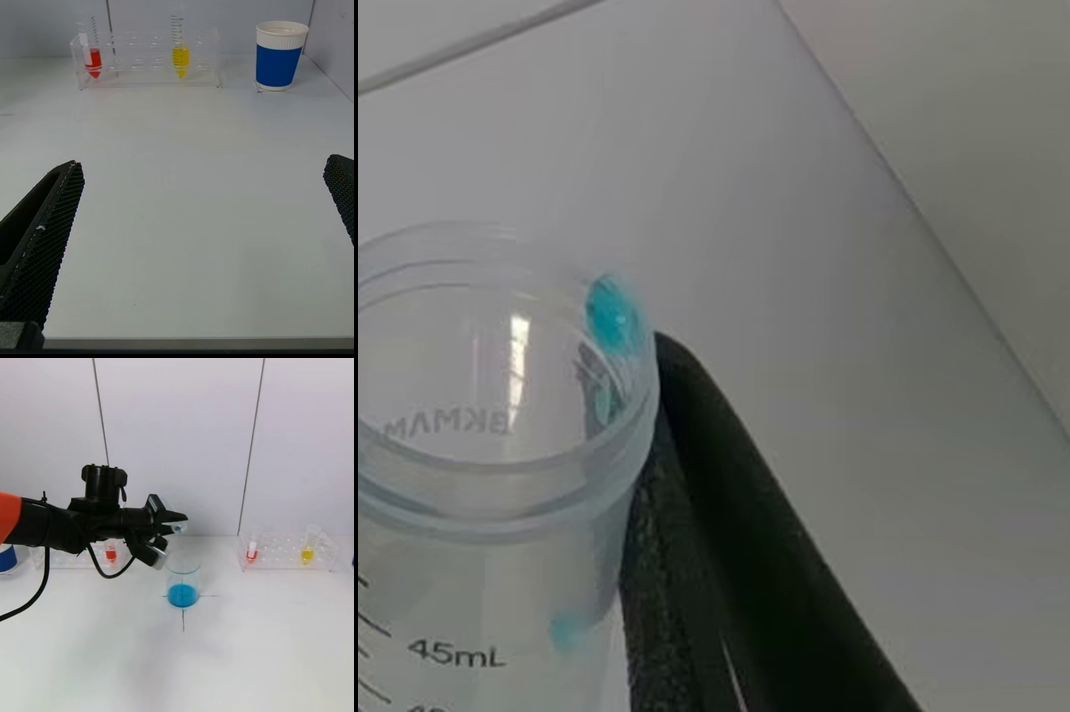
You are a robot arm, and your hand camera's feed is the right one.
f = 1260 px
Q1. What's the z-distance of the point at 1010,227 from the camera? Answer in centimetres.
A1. I'd say 39.3 centimetres.

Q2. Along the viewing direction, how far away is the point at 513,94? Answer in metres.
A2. Depth: 0.416 metres.

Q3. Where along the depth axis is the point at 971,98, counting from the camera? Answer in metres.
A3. 0.386 metres, roughly.

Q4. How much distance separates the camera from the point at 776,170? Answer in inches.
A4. Depth: 16.4 inches.

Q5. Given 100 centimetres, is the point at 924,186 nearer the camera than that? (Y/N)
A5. Y

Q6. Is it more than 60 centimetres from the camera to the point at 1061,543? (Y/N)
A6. N

